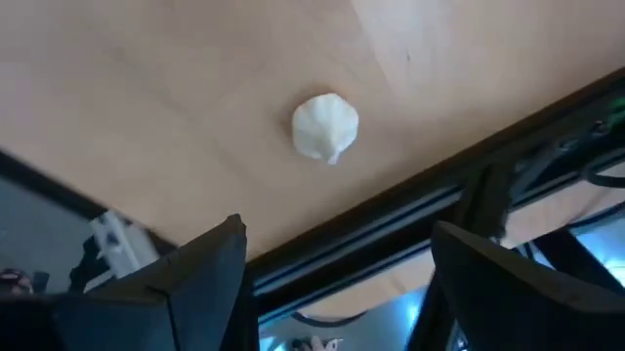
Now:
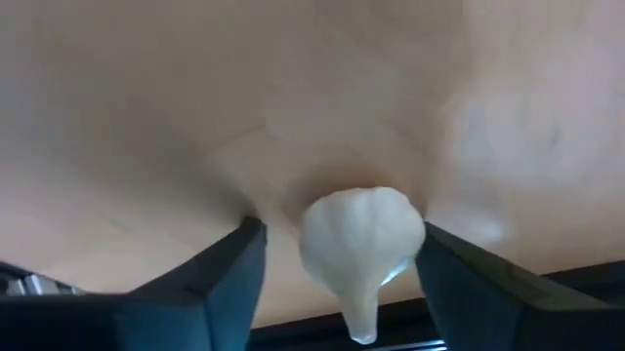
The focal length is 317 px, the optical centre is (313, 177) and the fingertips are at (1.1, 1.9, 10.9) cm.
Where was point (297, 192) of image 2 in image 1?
[286, 108]
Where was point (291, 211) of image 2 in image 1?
[285, 121]
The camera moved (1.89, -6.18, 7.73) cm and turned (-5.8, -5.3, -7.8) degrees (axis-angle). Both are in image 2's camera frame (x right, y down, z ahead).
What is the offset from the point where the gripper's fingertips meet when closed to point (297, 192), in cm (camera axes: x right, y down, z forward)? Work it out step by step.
Same point in image 1: (286, 108)
Lens distortion: small
With the camera's turn undone = (286, 108) rotated by (5.8, 5.3, 7.8) degrees = (327, 73)
Shift in y = 73 − 192 = -119 px
Pixels from centre = 73 − 177 = -104 px
Depth = (focal length × move down − pixels from centre × move ahead) ÷ shift = (317 × (-6.18) − (-104) × 7.73) ÷ (-119) = (-1959.06 − (-803.92)) ÷ (-119) = -1155.14 ÷ (-119) = 9.7 cm
Right of the camera = (x − centre x) × depth ÷ focal length = (297 − 313) × 9.7 ÷ 317 = -0.5 cm
Down from the camera = (y − centre y) × depth ÷ focal length = (192 − 177) × 9.7 ÷ 317 = 0.5 cm
From the fingertips = (right, down, depth) − fingertips = (-0.5, 0.5, 9.7) − (1.1, 1.9, 10.9) = (-1.6, -1.4, -1.2) cm
Between the fingers? maybe
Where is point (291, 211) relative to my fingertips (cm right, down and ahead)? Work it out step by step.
Same point in image 1: (285, 121)
Lens distortion: small
With the camera's turn undone = (285, 121) rotated by (5.8, 5.3, 7.8) degrees = (324, 86)
Shift in y = 86 − 211 = -125 px
Pixels from centre = 86 − 177 = -91 px
Depth = (focal length × move down − pixels from centre × move ahead) ÷ shift = (317 × (-6.18) − (-91) × 7.73) ÷ (-125) = (-1959.06 − (-703.43)) ÷ (-125) = -1255.63 ÷ (-125) = 10.0 cm
Right of the camera = (x − centre x) × depth ÷ focal length = (291 − 313) × 10.0 ÷ 317 = -0.7 cm
Down from the camera = (y − centre y) × depth ÷ focal length = (211 − 177) × 10.0 ÷ 317 = 1.1 cm
From the fingertips = (right, down, depth) − fingertips = (-0.7, 1.1, 10.0) − (1.1, 1.9, 10.9) = (-1.8, -0.8, -0.9) cm
Between the fingers? maybe
